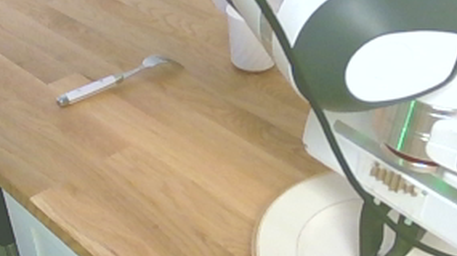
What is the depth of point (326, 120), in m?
0.53
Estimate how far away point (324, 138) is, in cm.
54.0
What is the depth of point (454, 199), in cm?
46.7
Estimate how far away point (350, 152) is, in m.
0.53
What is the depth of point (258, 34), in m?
0.40
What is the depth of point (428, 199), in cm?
48.5
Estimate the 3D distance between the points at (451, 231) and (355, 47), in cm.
21.2
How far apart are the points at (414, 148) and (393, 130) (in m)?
0.02
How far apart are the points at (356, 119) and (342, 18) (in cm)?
18.0
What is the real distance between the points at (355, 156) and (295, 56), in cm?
19.0
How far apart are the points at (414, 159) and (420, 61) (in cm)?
12.6
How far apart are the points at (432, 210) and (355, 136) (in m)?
0.08
